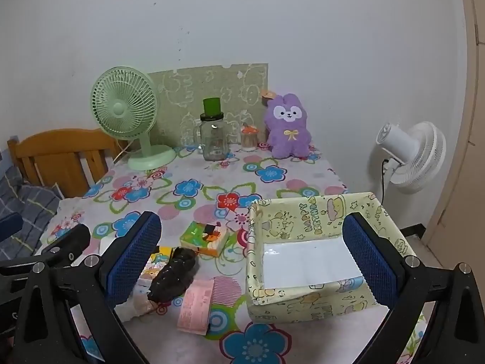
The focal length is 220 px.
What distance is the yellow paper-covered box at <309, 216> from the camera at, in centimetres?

32.1 centimetres

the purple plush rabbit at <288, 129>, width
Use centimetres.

12.5 centimetres

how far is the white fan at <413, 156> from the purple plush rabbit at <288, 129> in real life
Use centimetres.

48.2 centimetres

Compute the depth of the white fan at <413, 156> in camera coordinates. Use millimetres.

637 millimetres

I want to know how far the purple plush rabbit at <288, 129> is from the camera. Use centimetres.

66.7 centimetres

